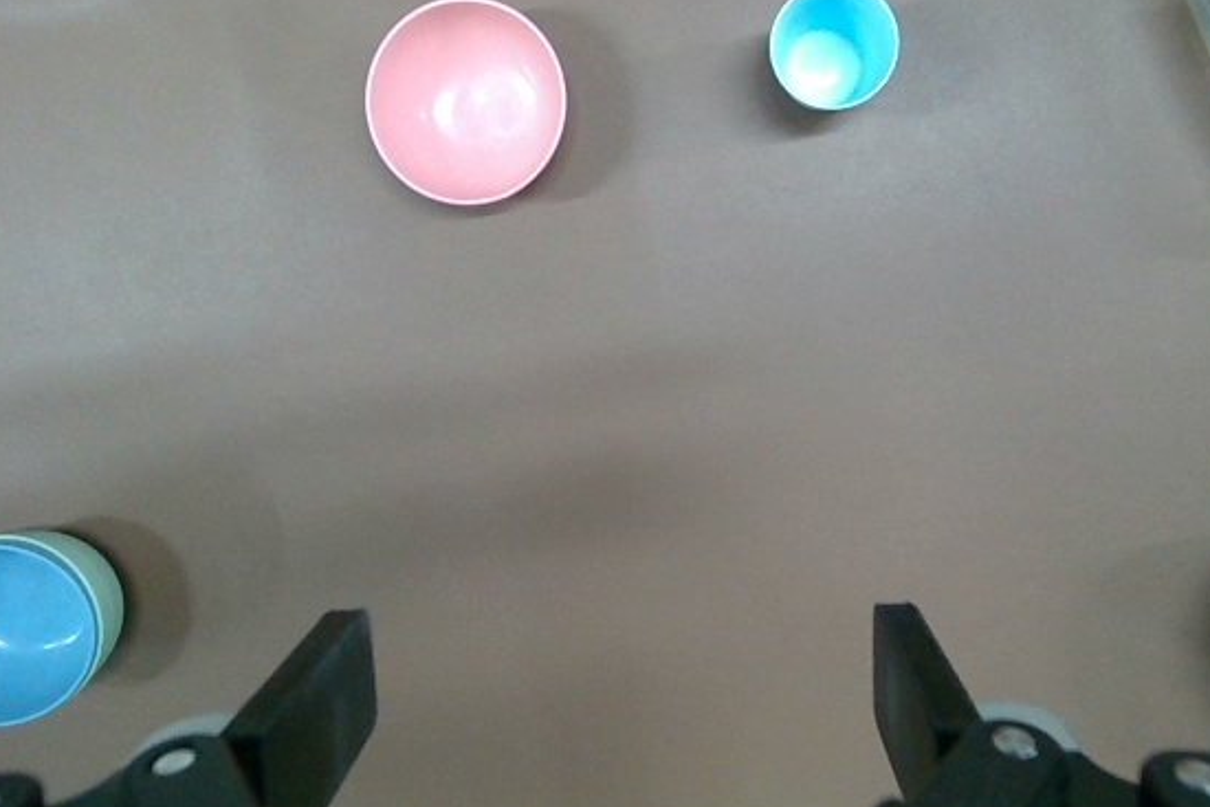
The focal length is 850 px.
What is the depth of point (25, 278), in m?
0.646
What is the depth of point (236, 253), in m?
0.632
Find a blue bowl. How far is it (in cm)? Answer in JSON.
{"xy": [34, 616], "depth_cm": 63.2}
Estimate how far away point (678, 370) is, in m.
0.613
